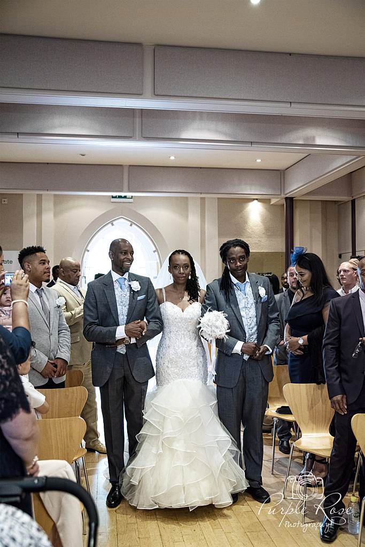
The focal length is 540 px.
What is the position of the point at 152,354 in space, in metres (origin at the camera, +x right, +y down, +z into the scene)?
(-0.65, 1.75, 11.60)

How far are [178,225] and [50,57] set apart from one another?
7336 mm

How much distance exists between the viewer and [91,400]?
17.4ft

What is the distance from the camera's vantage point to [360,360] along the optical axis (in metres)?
3.30

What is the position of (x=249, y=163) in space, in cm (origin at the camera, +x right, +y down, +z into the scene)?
(116, -191, 928)

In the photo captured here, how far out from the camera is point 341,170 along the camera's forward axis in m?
8.11

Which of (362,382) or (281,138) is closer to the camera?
(362,382)

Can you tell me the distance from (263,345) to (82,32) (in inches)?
121

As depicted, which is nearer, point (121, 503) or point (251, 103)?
point (121, 503)

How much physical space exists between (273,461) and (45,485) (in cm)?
352

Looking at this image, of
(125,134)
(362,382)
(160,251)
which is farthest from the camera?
(160,251)

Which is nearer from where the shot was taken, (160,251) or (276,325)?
(276,325)

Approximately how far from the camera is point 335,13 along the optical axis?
4328 millimetres

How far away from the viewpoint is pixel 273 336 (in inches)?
161

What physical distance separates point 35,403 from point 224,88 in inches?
131

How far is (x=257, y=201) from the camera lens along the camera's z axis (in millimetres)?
11438

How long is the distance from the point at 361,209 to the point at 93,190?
486 cm

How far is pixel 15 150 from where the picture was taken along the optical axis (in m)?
8.37

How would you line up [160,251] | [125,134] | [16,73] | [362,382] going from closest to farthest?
[362,382] → [16,73] → [125,134] → [160,251]

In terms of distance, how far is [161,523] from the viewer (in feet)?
11.7

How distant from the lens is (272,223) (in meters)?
11.5

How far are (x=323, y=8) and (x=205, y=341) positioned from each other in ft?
9.41

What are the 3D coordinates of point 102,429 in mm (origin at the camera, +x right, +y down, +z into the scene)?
(-917, 1788, 6137)
